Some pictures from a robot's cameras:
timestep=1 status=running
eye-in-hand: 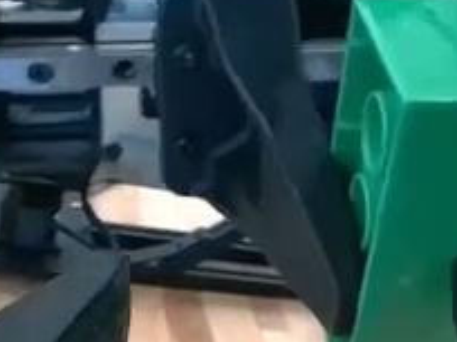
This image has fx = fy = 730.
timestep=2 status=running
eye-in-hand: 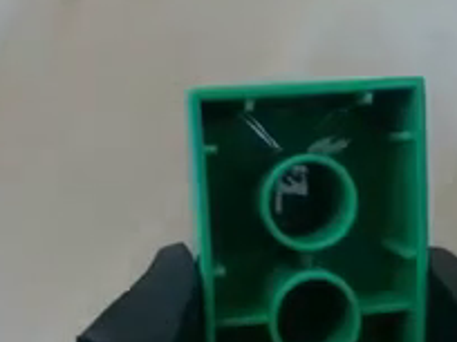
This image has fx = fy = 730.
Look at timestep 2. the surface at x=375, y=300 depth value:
99 mm
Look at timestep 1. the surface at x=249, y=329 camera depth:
718 mm
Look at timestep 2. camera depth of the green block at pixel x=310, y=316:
100 mm
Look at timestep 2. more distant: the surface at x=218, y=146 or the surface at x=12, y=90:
the surface at x=12, y=90
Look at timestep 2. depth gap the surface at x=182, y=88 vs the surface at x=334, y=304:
80 mm
